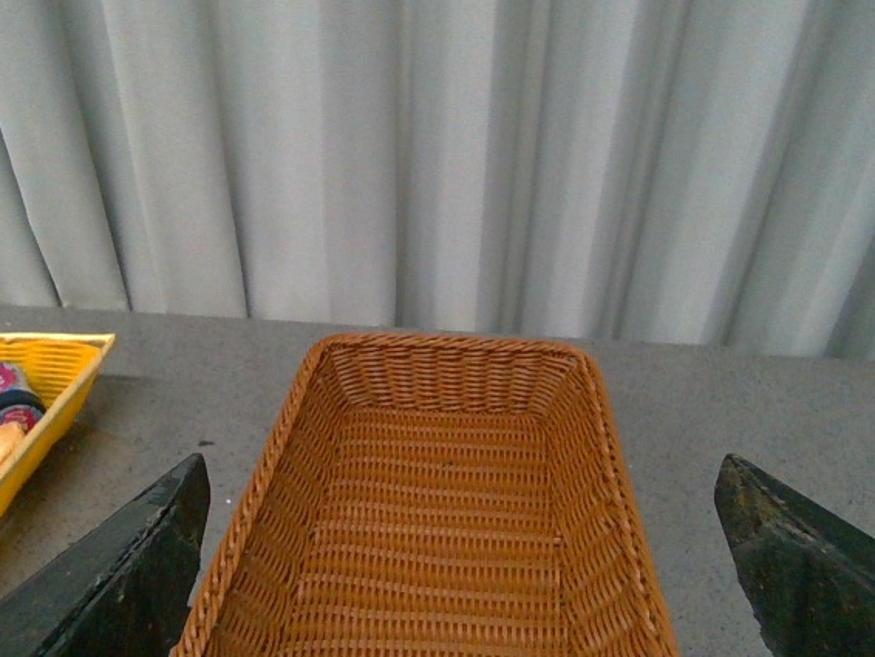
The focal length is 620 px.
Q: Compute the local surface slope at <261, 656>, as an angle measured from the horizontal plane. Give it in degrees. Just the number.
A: 61
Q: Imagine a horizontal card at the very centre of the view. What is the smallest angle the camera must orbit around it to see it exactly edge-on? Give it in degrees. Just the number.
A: 30
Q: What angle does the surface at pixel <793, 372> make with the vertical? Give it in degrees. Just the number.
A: 90
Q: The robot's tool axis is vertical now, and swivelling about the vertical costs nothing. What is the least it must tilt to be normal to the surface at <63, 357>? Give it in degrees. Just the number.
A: 60
